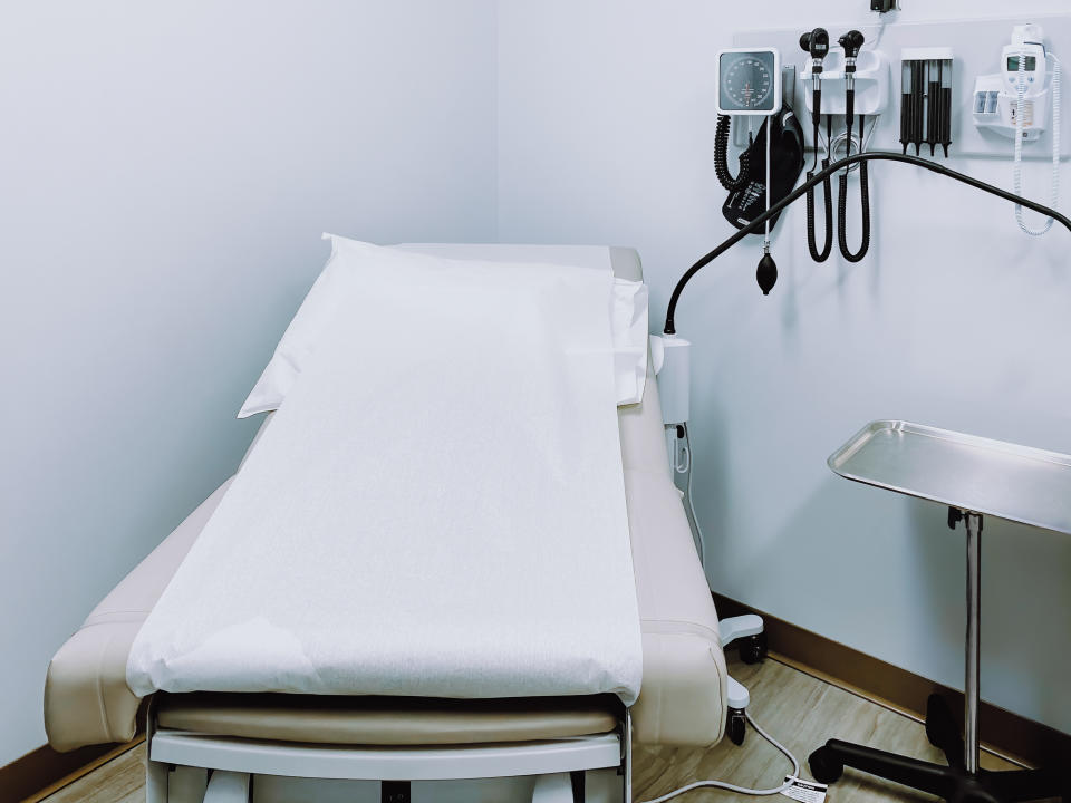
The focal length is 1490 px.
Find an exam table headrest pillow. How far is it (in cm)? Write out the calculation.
Location: (365, 261)
Edges: (291, 321), (646, 328)
Size in the image = sqrt((646 - 291)^2 + (328 - 321)^2) = 355 px
Actual size ≈ 61.0 cm
Depth = focal length * actual size / size in the image = 1490 * 61.0 / 355 = 256.0 cm
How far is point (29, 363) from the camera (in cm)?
249.5
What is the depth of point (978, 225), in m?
2.534
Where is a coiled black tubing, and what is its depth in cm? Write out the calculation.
Location: (845, 215)
Edges: (851, 261), (860, 162)
Size in the image = sqrt((860 - 851)^2 + (261 - 162)^2) = 99 px
Actual size ≈ 17.6 cm
Depth = focal length * actual size / size in the image = 1490 * 17.6 / 99 = 264.9 cm
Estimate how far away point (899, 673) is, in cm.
280.9
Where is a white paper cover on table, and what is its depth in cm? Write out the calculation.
Location: (422, 505)
Edges: (136, 693), (609, 331)
Size in the image = sqrt((609 - 136)^2 + (693 - 331)^2) = 596 px
Actual size ≈ 85.7 cm
Depth = focal length * actual size / size in the image = 1490 * 85.7 / 596 = 214.2 cm
